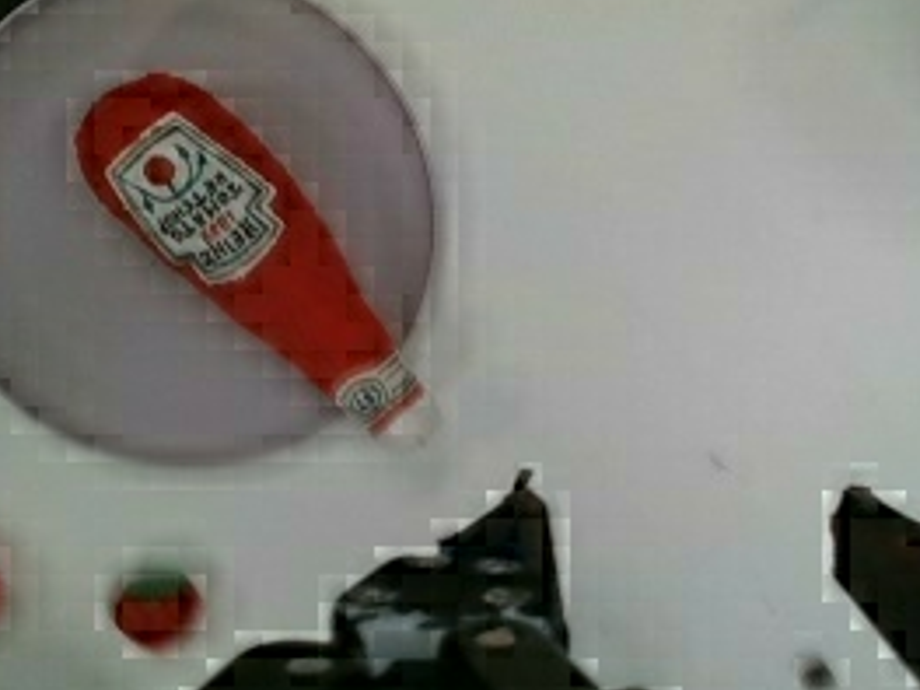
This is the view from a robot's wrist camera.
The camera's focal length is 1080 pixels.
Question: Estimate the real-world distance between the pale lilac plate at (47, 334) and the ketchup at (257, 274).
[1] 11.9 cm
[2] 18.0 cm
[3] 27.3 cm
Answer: [1] 11.9 cm

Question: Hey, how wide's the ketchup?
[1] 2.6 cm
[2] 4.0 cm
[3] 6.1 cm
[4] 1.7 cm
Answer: [3] 6.1 cm

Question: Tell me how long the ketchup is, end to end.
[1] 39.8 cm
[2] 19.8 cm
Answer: [2] 19.8 cm

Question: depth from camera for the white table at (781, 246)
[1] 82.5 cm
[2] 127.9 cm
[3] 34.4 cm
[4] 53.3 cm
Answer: [4] 53.3 cm

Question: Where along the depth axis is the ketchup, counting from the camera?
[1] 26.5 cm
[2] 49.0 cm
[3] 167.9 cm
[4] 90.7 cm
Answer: [2] 49.0 cm

